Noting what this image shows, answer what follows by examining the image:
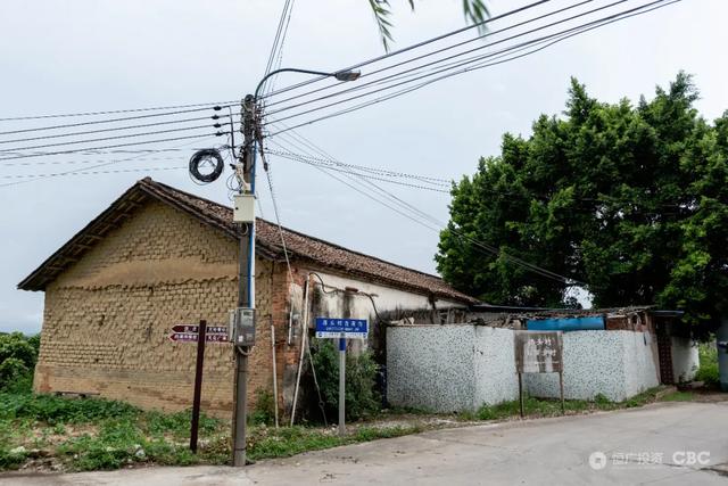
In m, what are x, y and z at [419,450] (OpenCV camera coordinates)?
(0.92, 3.43, 9.40)

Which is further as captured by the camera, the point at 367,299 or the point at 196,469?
the point at 367,299

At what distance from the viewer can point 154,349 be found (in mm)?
13805

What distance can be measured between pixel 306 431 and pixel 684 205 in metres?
15.3

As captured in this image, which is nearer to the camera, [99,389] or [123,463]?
[123,463]

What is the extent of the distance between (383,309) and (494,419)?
417 cm

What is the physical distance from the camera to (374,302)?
49.8ft

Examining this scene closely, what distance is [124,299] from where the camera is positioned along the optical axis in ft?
48.0

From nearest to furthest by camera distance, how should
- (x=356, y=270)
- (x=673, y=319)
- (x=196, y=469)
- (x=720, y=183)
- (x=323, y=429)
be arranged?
(x=196, y=469) → (x=323, y=429) → (x=356, y=270) → (x=720, y=183) → (x=673, y=319)

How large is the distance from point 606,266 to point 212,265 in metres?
13.6

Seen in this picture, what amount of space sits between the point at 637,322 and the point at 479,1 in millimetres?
17577

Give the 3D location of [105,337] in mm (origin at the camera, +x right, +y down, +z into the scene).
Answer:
(-6702, 2445, 14672)

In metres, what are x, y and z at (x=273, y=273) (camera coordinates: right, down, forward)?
(-1.99, 0.68, 12.48)

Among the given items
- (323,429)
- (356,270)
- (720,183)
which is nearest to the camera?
(323,429)

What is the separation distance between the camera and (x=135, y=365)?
45.8ft

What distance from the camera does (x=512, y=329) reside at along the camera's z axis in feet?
52.3

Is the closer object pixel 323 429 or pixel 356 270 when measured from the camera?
pixel 323 429

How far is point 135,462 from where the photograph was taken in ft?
26.7

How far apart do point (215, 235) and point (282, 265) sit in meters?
2.15

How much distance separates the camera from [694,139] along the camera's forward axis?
18.9 m

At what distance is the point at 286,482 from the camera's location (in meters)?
7.27

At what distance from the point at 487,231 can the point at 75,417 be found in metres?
16.9

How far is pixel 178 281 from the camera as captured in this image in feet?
45.3
